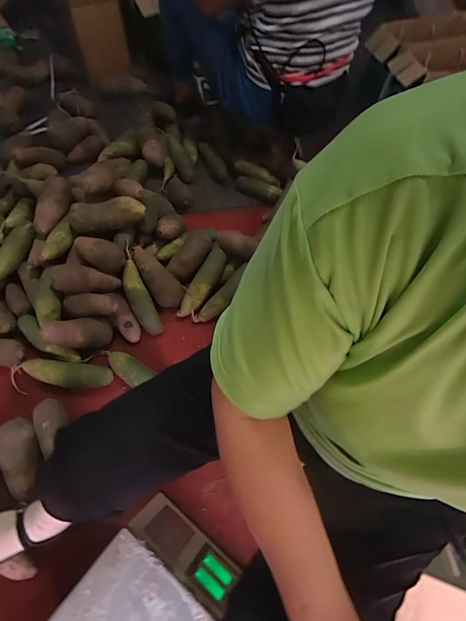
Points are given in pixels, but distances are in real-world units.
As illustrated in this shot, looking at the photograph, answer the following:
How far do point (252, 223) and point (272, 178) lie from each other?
20.7cm

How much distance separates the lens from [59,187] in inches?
35.24

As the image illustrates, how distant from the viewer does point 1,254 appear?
85.5 cm

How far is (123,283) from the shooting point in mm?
855

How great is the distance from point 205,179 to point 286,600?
1172 millimetres

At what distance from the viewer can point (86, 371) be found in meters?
0.778

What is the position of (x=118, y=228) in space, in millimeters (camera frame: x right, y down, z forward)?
(-305, -218, 879)

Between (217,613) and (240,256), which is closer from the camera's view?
(217,613)

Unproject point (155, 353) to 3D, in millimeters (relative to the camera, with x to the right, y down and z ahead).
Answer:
(-204, 114, 863)

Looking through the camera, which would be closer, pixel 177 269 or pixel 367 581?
pixel 367 581

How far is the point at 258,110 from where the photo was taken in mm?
1022

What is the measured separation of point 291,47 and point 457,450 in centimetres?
96.5

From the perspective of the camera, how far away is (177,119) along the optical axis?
127.8cm

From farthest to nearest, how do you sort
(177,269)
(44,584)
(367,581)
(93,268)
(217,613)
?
(177,269)
(93,268)
(44,584)
(217,613)
(367,581)

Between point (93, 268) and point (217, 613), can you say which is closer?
point (217, 613)

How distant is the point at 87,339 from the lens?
77.6 cm

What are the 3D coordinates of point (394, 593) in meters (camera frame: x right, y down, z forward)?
(0.161, 0.282, 0.324)

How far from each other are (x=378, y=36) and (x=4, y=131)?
147.0 centimetres

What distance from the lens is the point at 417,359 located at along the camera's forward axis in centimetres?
19.5

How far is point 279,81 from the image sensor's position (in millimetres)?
887

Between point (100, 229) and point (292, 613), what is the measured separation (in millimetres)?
867

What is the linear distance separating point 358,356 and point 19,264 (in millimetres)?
973

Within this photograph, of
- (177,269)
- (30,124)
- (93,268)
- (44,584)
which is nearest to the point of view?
(44,584)
